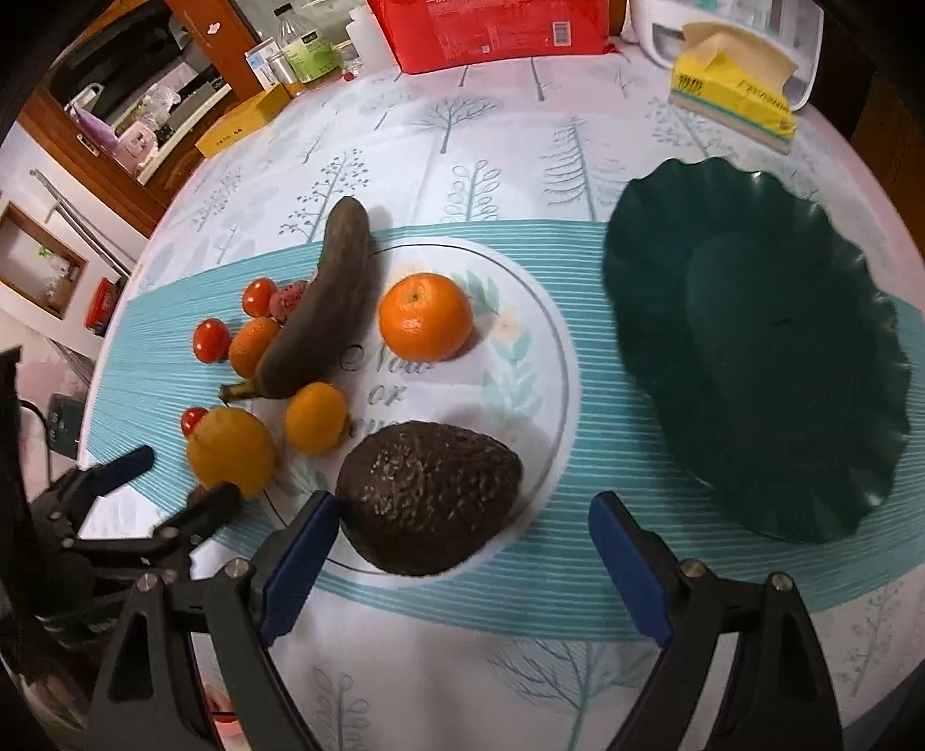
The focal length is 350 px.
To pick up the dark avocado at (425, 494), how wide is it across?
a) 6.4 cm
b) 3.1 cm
a

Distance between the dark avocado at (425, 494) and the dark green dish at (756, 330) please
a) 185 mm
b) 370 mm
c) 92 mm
a

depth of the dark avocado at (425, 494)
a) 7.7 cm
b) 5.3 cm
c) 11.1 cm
c

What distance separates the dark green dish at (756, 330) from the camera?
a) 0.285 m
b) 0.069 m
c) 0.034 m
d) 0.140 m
d

